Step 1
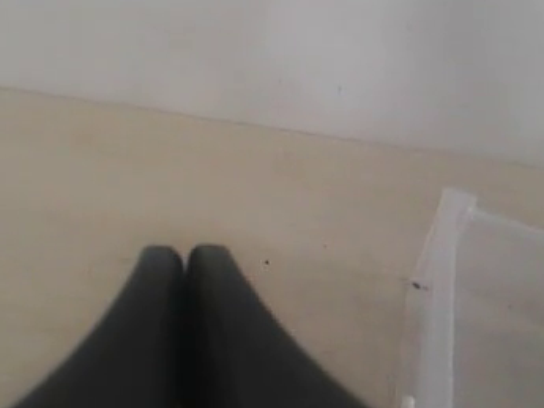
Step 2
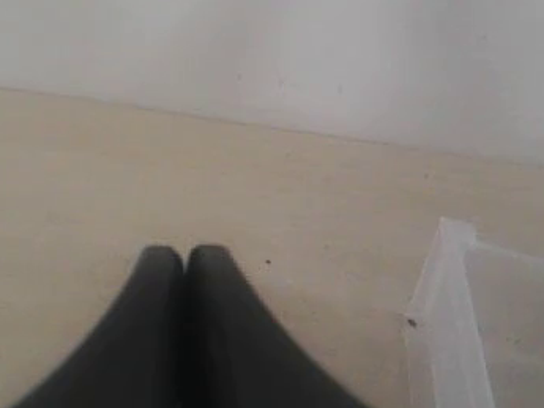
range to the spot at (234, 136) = 576mm
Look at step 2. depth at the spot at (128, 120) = 570mm
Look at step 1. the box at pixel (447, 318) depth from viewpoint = 422mm
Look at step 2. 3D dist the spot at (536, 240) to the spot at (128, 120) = 290mm
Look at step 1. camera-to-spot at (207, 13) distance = 547mm
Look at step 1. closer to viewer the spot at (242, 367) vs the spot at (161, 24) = the spot at (242, 367)
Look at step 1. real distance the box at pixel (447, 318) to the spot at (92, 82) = 311mm
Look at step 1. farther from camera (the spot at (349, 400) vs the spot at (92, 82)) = the spot at (92, 82)
